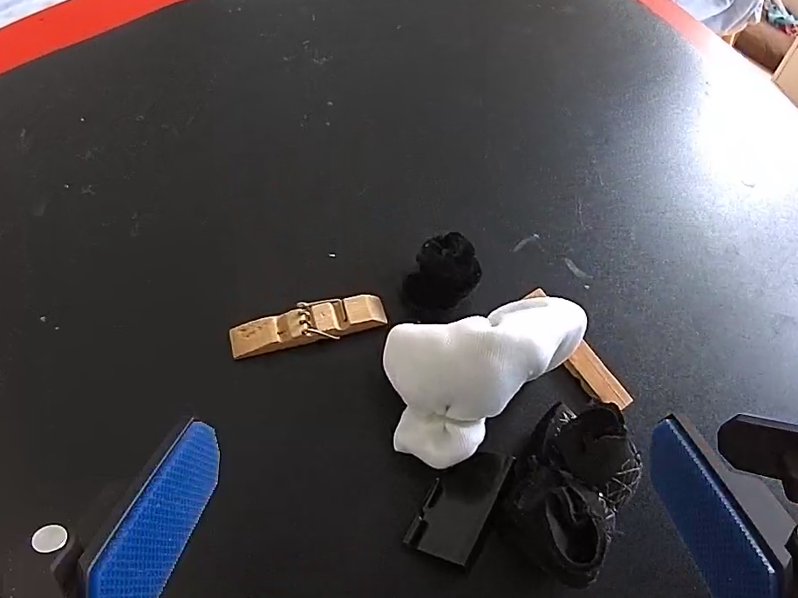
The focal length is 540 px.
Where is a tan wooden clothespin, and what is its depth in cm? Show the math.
Pixel: (306, 326)
Edges: (229, 340), (383, 308)
Span in the image = sqrt((383 - 229)**2 + (340 - 308)**2) = 157 px
Real span ~ 5.9 cm
Distance from the camera = focal length * real span / span in the image = 540 * 5.9 / 157 = 20.3 cm
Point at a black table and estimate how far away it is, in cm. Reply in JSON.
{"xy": [167, 141], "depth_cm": 23.9}
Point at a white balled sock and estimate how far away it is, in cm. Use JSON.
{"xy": [472, 368], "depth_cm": 15.2}
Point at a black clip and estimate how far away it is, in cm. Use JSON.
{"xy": [459, 512], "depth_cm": 16.0}
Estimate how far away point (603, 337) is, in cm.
21.7
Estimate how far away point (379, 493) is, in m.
0.17
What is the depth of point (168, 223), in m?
0.21
